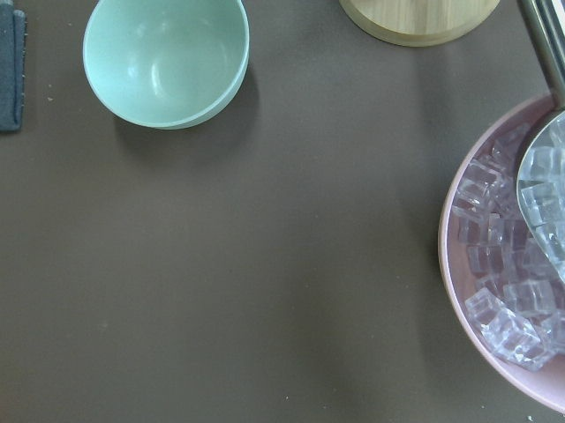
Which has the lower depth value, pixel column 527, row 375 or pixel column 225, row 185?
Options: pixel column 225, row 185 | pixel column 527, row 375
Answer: pixel column 527, row 375
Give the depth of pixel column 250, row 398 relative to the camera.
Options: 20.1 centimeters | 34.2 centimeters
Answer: 34.2 centimeters
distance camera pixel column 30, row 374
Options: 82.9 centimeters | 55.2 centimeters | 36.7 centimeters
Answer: 36.7 centimeters
